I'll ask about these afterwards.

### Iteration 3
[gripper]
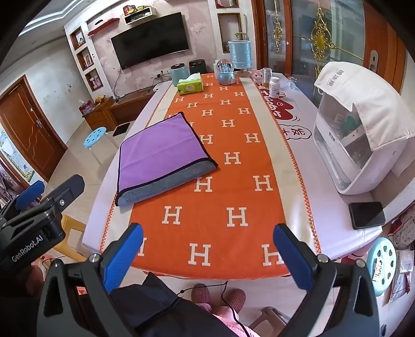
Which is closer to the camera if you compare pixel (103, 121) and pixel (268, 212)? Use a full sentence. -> Looking at pixel (103, 121) and pixel (268, 212), what sits nearer the lens is pixel (268, 212).
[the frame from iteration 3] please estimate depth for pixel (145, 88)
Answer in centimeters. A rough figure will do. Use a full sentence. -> The distance between the lens and pixel (145, 88) is 218 cm.
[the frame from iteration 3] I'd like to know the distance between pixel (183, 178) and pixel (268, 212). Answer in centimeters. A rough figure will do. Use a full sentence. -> A straight line from pixel (183, 178) to pixel (268, 212) would be 23 cm long.

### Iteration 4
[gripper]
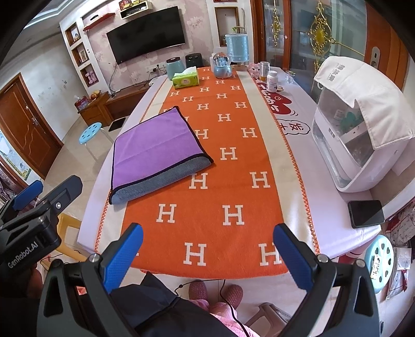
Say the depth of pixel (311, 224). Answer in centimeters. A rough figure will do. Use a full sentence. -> From the lens, pixel (311, 224) is about 28 cm away.
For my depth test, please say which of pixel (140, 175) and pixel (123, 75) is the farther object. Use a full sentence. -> From the camera's viewpoint, the farther of pixel (140, 175) and pixel (123, 75) is pixel (123, 75).
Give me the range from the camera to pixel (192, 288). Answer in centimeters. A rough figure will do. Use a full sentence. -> The camera is separated from pixel (192, 288) by 81 cm.
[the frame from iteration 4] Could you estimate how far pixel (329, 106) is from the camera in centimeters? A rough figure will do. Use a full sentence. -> The camera's distance to pixel (329, 106) comes out to 30 cm.
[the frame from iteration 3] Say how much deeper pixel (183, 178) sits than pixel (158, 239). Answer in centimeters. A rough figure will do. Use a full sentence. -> The depth of pixel (183, 178) minus the depth of pixel (158, 239) comes out to 7 cm.
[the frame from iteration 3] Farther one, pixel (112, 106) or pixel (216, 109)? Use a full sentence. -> Of pixel (112, 106) and pixel (216, 109), the one farther from the camera is pixel (112, 106).
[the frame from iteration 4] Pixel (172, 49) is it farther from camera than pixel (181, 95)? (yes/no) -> Yes.
